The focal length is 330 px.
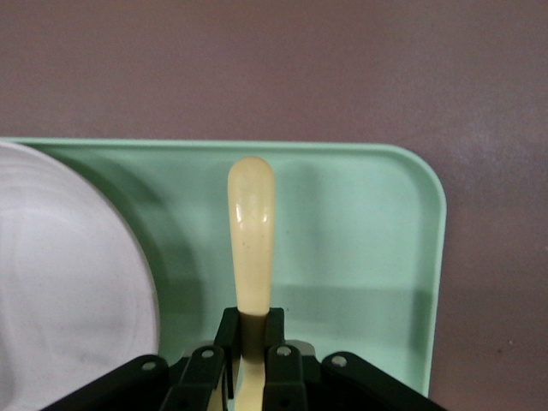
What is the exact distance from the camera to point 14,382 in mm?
220

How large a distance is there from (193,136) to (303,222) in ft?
0.262

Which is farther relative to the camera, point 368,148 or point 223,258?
point 223,258

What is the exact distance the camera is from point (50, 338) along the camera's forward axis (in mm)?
214

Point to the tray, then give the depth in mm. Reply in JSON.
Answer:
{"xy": [360, 241], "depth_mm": 183}

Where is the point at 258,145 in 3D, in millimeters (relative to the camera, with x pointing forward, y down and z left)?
(177, -33, 10)

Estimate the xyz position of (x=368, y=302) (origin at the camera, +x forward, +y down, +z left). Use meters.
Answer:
(0.186, 0.054, -0.052)

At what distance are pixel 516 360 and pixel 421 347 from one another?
0.053m

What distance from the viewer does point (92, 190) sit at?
175mm

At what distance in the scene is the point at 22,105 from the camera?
0.669ft

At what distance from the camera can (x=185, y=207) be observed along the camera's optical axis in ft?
0.637

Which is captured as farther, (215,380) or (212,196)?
(212,196)

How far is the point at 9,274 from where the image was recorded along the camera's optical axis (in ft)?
0.694

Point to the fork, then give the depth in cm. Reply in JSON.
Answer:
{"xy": [250, 248], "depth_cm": 13.8}

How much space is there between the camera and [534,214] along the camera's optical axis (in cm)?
17.1

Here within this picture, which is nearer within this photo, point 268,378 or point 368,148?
point 268,378

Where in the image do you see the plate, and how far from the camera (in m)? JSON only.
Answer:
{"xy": [60, 283], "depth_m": 0.208}

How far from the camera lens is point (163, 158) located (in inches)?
7.57

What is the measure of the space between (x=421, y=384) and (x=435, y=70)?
169 millimetres

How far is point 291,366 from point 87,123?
18.1 cm
